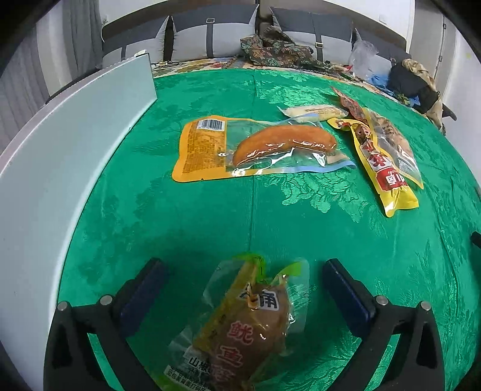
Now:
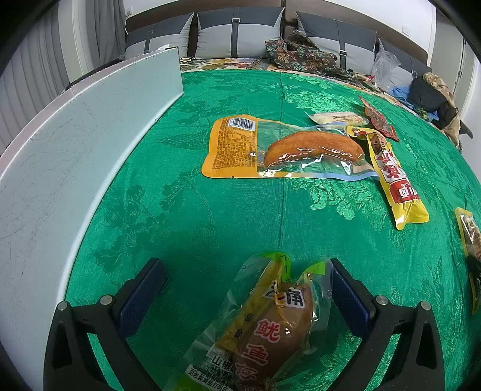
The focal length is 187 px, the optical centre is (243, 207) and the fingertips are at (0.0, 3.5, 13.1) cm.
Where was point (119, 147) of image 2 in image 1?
[95, 159]
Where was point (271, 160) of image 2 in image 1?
[239, 159]
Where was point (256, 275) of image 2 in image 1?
[231, 276]
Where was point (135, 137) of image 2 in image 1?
[110, 147]
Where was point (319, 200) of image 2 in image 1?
[291, 195]
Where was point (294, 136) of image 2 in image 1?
[263, 132]
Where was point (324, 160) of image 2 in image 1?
[296, 153]
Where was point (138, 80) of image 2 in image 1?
[109, 91]
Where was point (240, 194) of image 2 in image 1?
[209, 196]
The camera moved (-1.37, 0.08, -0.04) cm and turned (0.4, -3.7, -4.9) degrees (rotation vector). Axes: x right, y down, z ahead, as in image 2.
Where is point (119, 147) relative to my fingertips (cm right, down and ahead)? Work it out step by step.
In image 1: (95, 159)
Lens distortion: too large to triangulate
Depth by eye ≈ 16.1 cm
Right of the camera ≈ -13.3 cm
Down from the camera ≈ -6.4 cm
From the fingertips = (right, down, depth) − fingertips = (-13.3, -6.4, 16.1) − (0.0, 3.5, 13.1) = (-13.3, -9.9, 3.0) cm
Would closing now pinch that exact spot? no
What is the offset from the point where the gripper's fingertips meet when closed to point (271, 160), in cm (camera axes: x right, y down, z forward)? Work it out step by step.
In image 1: (239, 159)
Lens distortion: small
With the camera's turn undone = (239, 159) rotated by (-0.4, 3.7, 4.9) degrees = (255, 161)
Shift in x = 255 − 271 = -16 px
Pixels from centre = 255 − 243 = 12 px
Depth = (focal length × move right − pixels from centre × move ahead) ÷ shift = (187 × (-1.37) − 12 × (-0.04)) ÷ (-16) = (-256.19 − (-0.48)) ÷ (-16) = -255.71 ÷ (-16) = 16.0 cm
Right of the camera = (x − centre x) × depth ÷ focal length = (271 − 243) × 16.0 ÷ 187 = 2.4 cm
Down from the camera = (y − centre y) × depth ÷ focal length = (160 − 207) × 16.0 ÷ 187 = -4.0 cm
From the fingertips = (right, down, depth) − fingertips = (2.4, -4.0, 16.0) − (0.0, 3.5, 13.1) = (2.4, -7.5, 2.9) cm
Would closing now pinch that exact spot? no
